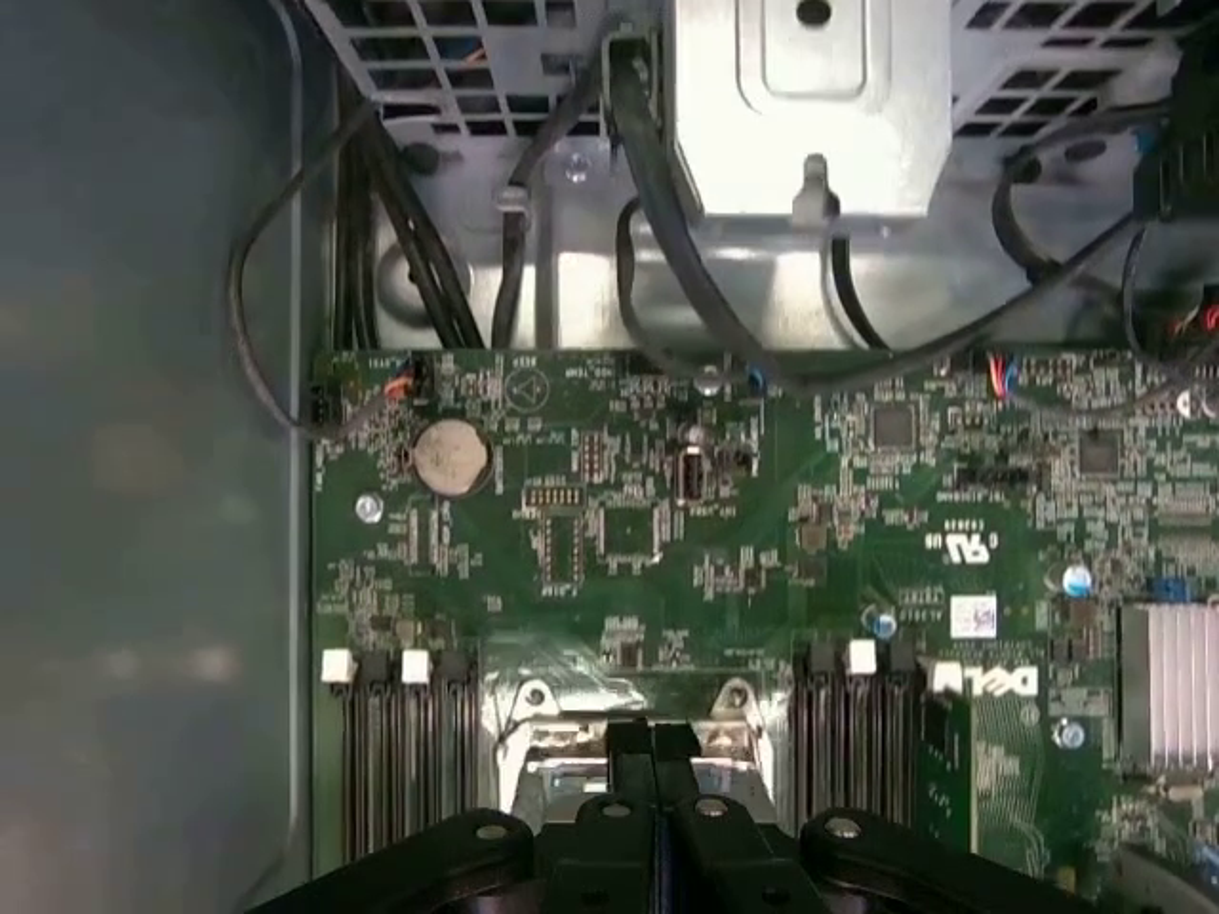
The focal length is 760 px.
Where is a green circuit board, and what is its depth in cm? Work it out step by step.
Position in the image: (591, 515)
Endpoints: (315, 620), (1117, 620)
Size in the image = 1117 − 315 = 802 px
Actual size ≈ 22.7 cm
Distance = focal length × actual size ÷ size in the image = 760 × 22.7 ÷ 802 = 21.5 cm
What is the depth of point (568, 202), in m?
0.227
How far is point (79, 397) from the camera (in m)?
0.122
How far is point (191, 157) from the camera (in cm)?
15.6
